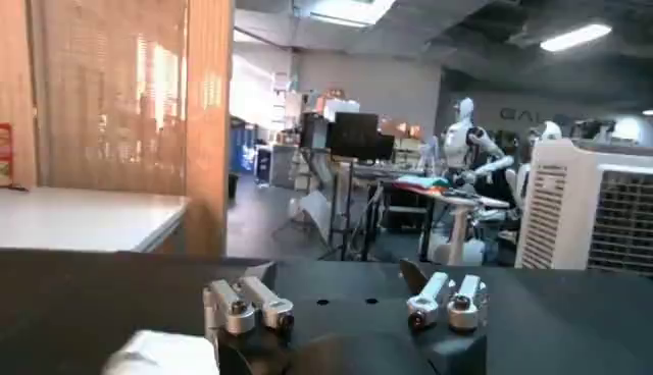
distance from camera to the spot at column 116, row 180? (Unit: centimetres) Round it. 131 centimetres.
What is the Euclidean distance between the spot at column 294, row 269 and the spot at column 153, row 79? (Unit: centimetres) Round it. 106 centimetres.
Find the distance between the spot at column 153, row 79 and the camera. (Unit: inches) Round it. 51 inches.
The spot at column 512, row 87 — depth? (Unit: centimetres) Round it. 638 centimetres.
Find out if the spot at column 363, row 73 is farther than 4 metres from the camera Yep.
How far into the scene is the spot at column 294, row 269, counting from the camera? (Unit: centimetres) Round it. 64 centimetres.
